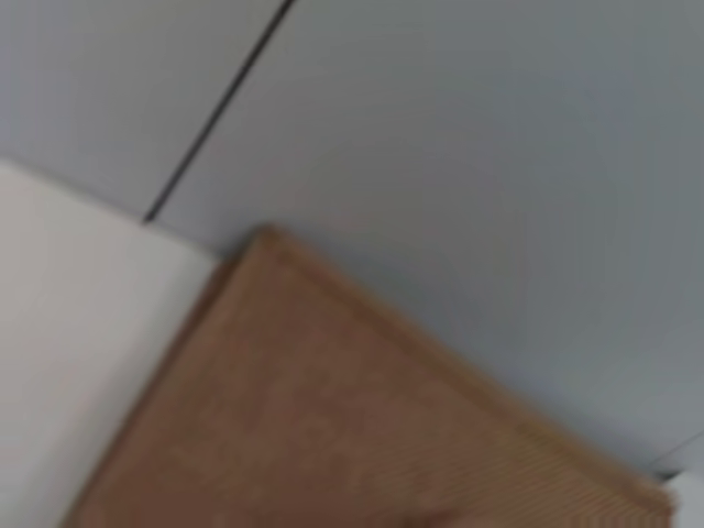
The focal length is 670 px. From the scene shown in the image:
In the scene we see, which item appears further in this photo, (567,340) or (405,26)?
(567,340)

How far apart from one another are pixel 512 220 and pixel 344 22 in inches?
4.37

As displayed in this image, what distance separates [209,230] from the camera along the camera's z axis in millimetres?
287

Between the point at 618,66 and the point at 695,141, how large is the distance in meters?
0.046

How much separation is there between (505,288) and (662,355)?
94 millimetres

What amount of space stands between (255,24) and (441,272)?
13.5cm

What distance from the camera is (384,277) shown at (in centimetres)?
30.4

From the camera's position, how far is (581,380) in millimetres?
346

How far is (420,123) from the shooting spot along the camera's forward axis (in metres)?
0.249

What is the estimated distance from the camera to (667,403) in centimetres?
36.0

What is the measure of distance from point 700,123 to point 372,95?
0.391 ft

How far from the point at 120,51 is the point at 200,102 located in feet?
0.104

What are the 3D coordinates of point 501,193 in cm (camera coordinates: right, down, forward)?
(6.3, -3.0, 27.1)

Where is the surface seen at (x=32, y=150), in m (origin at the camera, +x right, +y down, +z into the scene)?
(-0.121, -0.046, 0.263)

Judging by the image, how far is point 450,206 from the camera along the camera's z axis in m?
0.278

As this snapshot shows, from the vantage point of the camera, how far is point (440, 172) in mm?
266

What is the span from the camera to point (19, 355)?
0.730 feet

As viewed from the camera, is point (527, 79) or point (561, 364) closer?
point (527, 79)

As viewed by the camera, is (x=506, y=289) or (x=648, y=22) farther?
(x=506, y=289)

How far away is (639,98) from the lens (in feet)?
0.782

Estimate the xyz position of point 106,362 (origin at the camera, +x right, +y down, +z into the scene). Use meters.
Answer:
(-0.083, 0.033, 0.234)
